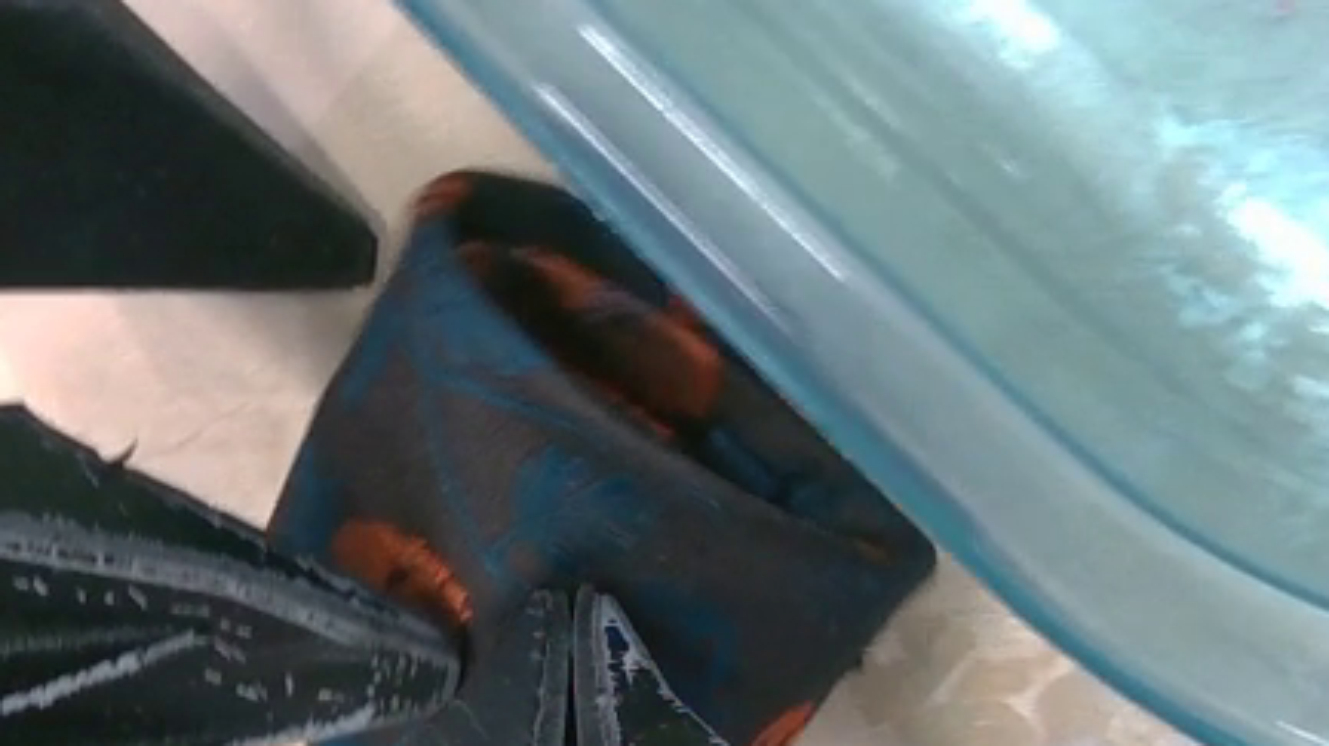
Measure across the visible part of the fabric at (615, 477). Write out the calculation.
Actual size ~ 7.5 cm
Edges: (364, 335), (877, 625)
Size in the image = sqrt((877 - 364)**2 + (625 - 335)**2) = 589 px
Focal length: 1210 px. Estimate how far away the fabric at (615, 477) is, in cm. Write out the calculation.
Distance = focal length * actual size / size in the image = 1210 * 7.5 / 589 = 15.4 cm
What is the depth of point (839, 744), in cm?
19.3
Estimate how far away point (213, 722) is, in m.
0.14
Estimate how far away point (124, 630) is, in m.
0.13
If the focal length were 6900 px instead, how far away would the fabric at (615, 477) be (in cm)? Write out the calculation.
Distance = focal length * actual size / size in the image = 6900 * 7.5 / 589 = 87.9 cm
